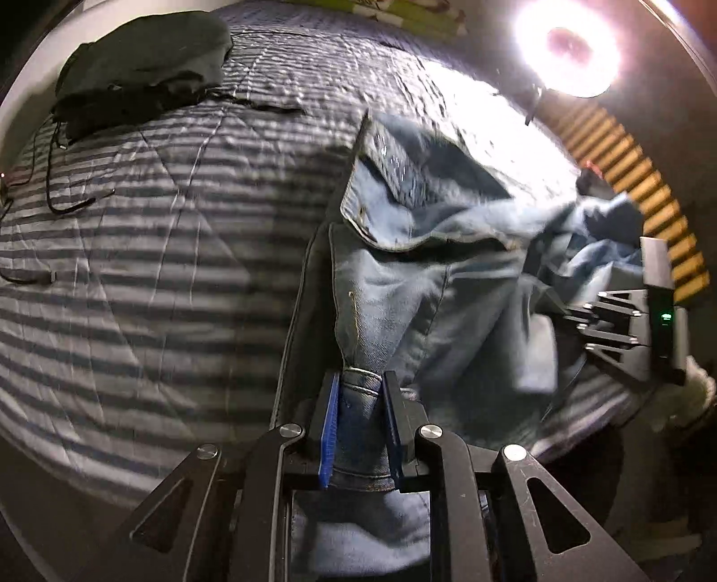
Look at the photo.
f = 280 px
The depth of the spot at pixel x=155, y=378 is 14.5 cm.
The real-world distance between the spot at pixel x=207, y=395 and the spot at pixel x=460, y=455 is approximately 15.9 cm.
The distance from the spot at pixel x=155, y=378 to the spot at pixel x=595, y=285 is 44.9 cm.
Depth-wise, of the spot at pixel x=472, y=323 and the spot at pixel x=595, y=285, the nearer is the spot at pixel x=472, y=323.
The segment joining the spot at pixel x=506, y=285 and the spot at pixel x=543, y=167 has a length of 51.3 cm.
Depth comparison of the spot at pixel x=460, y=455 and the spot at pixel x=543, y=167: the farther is the spot at pixel x=543, y=167.
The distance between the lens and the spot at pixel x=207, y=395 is 15.6 cm.
